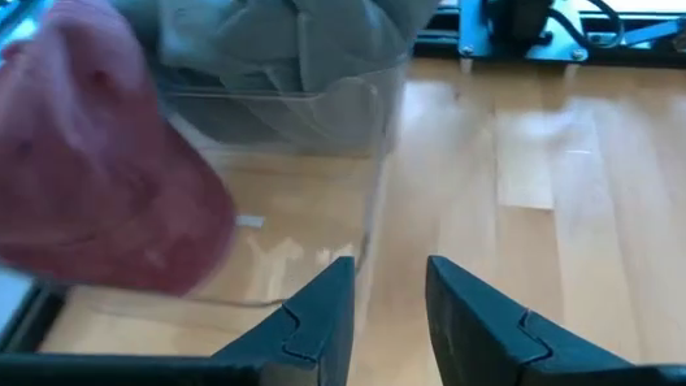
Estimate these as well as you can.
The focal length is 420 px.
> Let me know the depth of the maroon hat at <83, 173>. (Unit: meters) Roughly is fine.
0.24 m
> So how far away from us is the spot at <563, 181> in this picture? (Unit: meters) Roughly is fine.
0.36 m
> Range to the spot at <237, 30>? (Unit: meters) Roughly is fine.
0.29 m
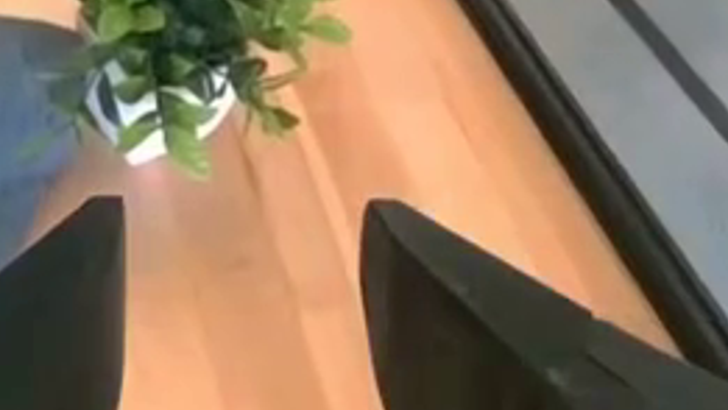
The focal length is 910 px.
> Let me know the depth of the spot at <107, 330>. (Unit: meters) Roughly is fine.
0.09 m
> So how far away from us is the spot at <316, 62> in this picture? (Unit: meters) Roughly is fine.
0.57 m
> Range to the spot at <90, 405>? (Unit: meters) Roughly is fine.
0.08 m
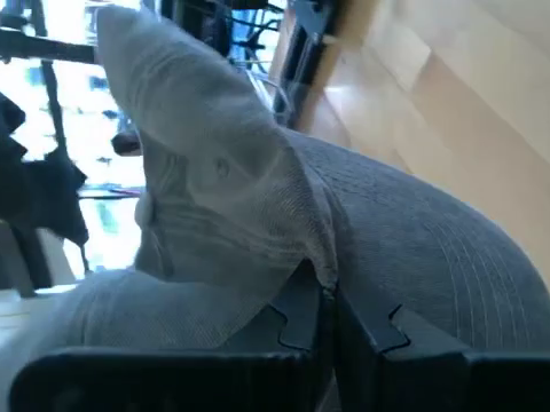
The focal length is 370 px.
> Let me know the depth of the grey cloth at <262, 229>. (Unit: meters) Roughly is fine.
0.12 m
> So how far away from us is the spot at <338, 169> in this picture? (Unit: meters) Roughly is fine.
0.13 m
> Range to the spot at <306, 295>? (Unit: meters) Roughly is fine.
0.08 m
